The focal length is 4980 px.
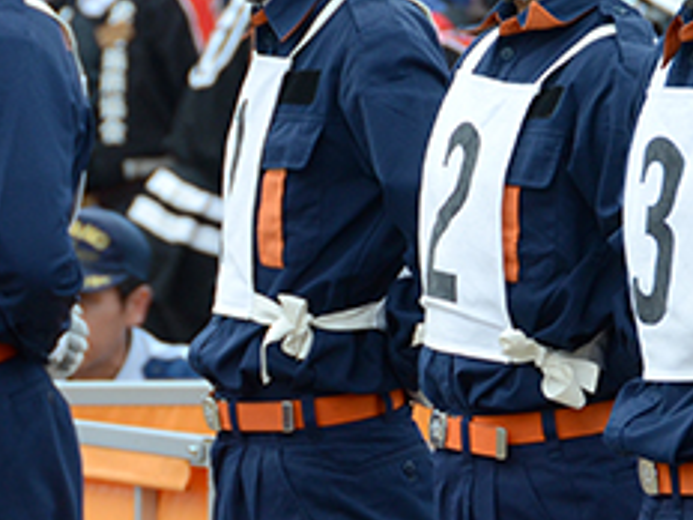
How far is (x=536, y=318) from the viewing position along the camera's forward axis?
910 centimetres

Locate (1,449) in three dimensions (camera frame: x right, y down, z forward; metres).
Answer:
(-0.73, 0.40, 10.62)

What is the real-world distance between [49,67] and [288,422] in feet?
4.16

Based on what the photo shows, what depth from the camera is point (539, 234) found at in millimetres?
9144

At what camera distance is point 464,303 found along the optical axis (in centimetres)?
924

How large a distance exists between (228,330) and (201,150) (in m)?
7.50

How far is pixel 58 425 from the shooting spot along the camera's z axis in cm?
1086

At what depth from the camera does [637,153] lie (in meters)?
8.51

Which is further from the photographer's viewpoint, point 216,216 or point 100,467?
point 216,216

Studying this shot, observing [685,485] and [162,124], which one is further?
[162,124]

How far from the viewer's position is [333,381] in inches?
387

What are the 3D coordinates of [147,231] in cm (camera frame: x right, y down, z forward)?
(-70, -10, 1761)

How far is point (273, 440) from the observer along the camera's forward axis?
9.94 m

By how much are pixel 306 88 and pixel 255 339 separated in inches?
21.1

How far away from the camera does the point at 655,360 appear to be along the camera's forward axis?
8.34m

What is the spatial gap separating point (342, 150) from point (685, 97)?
5.50 ft

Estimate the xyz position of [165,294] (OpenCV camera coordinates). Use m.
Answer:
(-0.64, 0.12, 17.64)

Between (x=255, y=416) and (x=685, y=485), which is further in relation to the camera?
(x=255, y=416)

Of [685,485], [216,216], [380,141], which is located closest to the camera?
[685,485]

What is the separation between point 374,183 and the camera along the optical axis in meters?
10.0

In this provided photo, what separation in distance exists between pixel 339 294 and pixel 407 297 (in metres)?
0.24

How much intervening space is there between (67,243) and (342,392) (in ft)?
2.97

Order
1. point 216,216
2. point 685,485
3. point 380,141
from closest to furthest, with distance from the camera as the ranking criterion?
point 685,485 → point 380,141 → point 216,216
